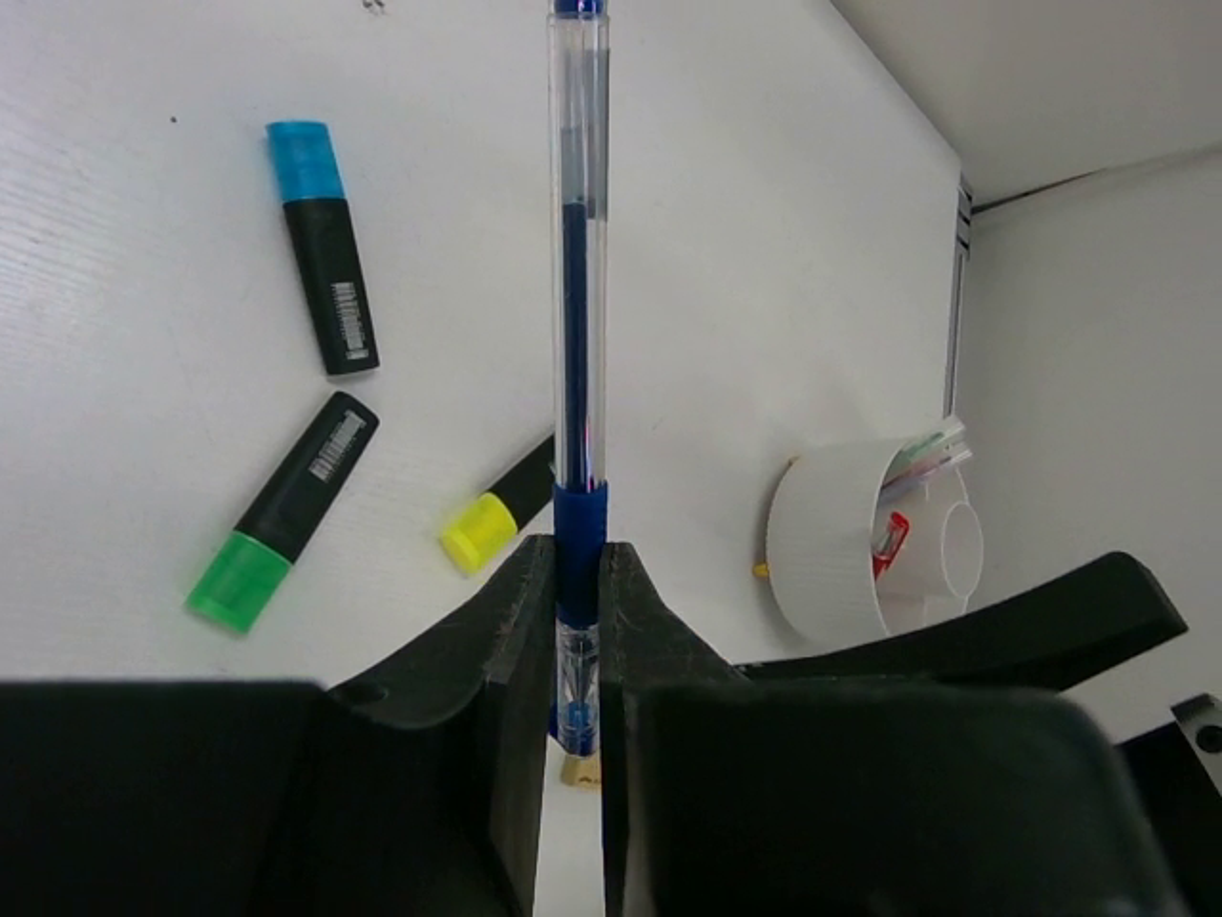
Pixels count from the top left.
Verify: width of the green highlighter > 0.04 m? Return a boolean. False
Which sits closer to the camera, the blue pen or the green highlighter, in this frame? The blue pen sits closer.
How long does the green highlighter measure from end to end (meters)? My estimate is 0.104 m.
